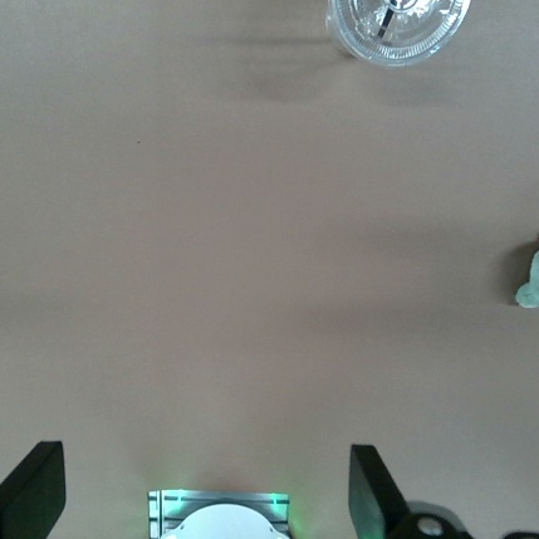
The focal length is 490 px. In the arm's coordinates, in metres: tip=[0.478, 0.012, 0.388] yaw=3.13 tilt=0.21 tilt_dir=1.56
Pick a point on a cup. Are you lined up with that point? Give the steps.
Cup: pixel (401, 14)
Spot straight below the gripper: (230, 218)
Error right in the picture ≈ 0.130 m
Error up in the picture ≈ 0.178 m
Picture right, in the arm's axes = (cos(yaw), sin(yaw)) = (cos(3.13), sin(3.13)) = (-1.000, 0.012)
Picture up, in the arm's axes = (-sin(yaw), cos(yaw)) = (-0.012, -1.000)
Move = error right · picture right + error up · picture up = 0.130 · (-1.000, 0.012) + 0.178 · (-0.012, -1.000) = (-0.132, -0.176) m
Target = tip + move = (0.478, 0.012) + (-0.132, -0.176) = (0.346, -0.164) m
Distance to move = √((-0.132)² + (-0.176)²) = 0.220 m
Lined up (within 0.02 m)? 0.220 ≥ 0.02, so no
